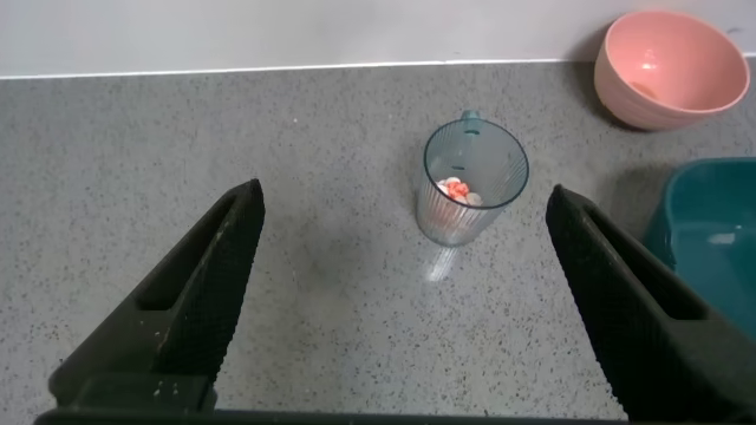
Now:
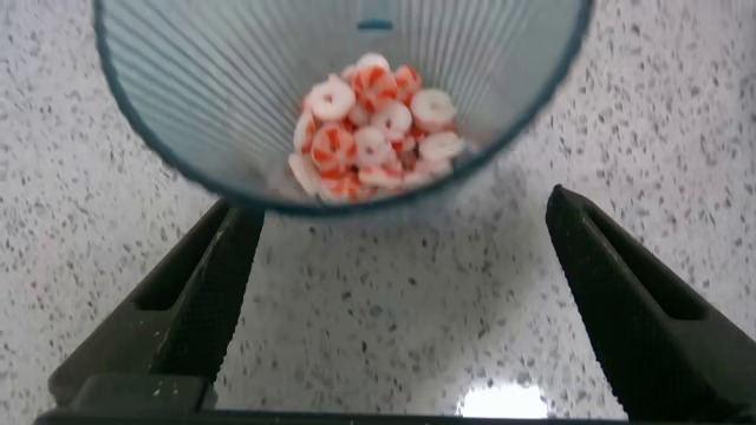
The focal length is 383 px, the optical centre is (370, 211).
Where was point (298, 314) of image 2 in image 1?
[411, 277]
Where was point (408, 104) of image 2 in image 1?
[466, 196]
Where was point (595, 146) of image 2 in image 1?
[535, 224]
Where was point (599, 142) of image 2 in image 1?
[536, 222]
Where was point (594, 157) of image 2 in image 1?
[534, 228]
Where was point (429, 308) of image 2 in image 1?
[468, 279]
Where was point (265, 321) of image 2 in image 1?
[396, 279]
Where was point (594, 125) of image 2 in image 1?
[534, 216]
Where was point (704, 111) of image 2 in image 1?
hidden
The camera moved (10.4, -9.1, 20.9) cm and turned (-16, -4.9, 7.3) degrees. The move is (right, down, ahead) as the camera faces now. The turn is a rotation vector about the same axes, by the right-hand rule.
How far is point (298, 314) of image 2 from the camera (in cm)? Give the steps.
In image 1: (411, 277)
Lens distortion: small
With the camera's turn undone = (411, 277) rotated by (16, 4.9, -7.3) degrees = (446, 162)
Shift in y = 162 - 314 = -152 px
Pixels from centre = 162 - 211 = -49 px
Depth = (focal length · move down - pixels from centre · move ahead) / shift = (383 · (-9.1) - (-49) · 20.9) / (-152) = (-3485.3 - (-1024.1)) / (-152) = -2461.2 / (-152) = 16.2 cm
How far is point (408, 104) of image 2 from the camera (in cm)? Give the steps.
In image 1: (466, 196)
Lens distortion: small
With the camera's turn undone = (466, 196) rotated by (16, 4.9, -7.3) degrees = (498, 67)
Shift in x = 498 - 408 = 90 px
Pixels from centre = 498 - 370 = 128 px
Depth = (focal length · move right - pixels from centre · move ahead) / shift = (383 · 10.4 - 128 · 20.9) / 90 = (3983.2 - 2675.2) / 90 = 1308 / 90 = 14.5 cm
